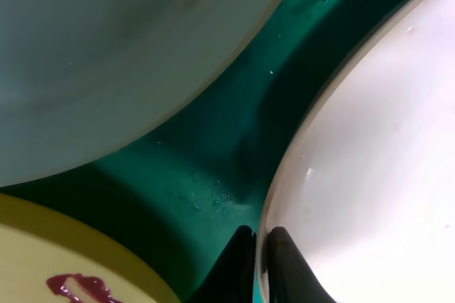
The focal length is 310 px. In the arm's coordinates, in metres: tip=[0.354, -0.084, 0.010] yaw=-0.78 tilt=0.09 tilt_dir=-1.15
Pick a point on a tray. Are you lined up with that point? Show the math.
Tray: pixel (213, 165)
Spot straight below the gripper: (256, 213)
Offset right in the picture ~ -0.013 m
Offset up in the picture ~ 0.019 m
Picture right, in the arm's axes = (cos(yaw), sin(yaw)) = (cos(-0.78), sin(-0.78)) = (0.711, -0.703)
Picture up, in the arm's axes = (-sin(yaw), cos(yaw)) = (0.703, 0.711)
Move = offset right * picture right + offset up * picture up = -0.013 * (0.711, -0.703) + 0.019 * (0.703, 0.711) = (0.004, 0.023) m
Target = tip + move = (0.354, -0.084) + (0.004, 0.023) = (0.358, -0.061) m
Distance to move = sqrt(0.004**2 + 0.023**2) = 0.023 m
Lined up (within 0.02 m)? 0.023 >= 0.02, so no
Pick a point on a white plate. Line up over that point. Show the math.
White plate: pixel (434, 140)
Spot straight below the gripper: (256, 213)
Offset right in the picture ~ 0.060 m
Offset up in the picture ~ 0.024 m
Picture right, in the arm's axes = (cos(yaw), sin(yaw)) = (cos(-0.78), sin(-0.78)) = (0.711, -0.703)
Picture up, in the arm's axes = (-sin(yaw), cos(yaw)) = (0.703, 0.711)
Move = offset right * picture right + offset up * picture up = 0.060 * (0.711, -0.703) + 0.024 * (0.703, 0.711) = (0.060, -0.025) m
Target = tip + move = (0.354, -0.084) + (0.060, -0.025) = (0.414, -0.109) m
Distance to move = sqrt(0.060**2 + (-0.025)**2) = 0.065 m
Lined up to begin with (within 0.02 m)? 0.065 >= 0.02, so no
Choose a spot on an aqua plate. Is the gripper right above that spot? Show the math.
Aqua plate: pixel (88, 44)
Spot straight below the gripper: (256, 213)
Offset right in the picture ~ -0.041 m
Offset up in the picture ~ 0.057 m
Picture right, in the arm's axes = (cos(yaw), sin(yaw)) = (cos(-0.78), sin(-0.78)) = (0.711, -0.703)
Picture up, in the arm's axes = (-sin(yaw), cos(yaw)) = (0.703, 0.711)
Move = offset right * picture right + offset up * picture up = -0.041 * (0.711, -0.703) + 0.057 * (0.703, 0.711) = (0.011, 0.069) m
Target = tip + move = (0.354, -0.084) + (0.011, 0.069) = (0.365, -0.015) m
Distance to move = sqrt(0.011**2 + 0.069**2) = 0.070 m
Lined up (within 0.02 m)? 0.070 >= 0.02, so no
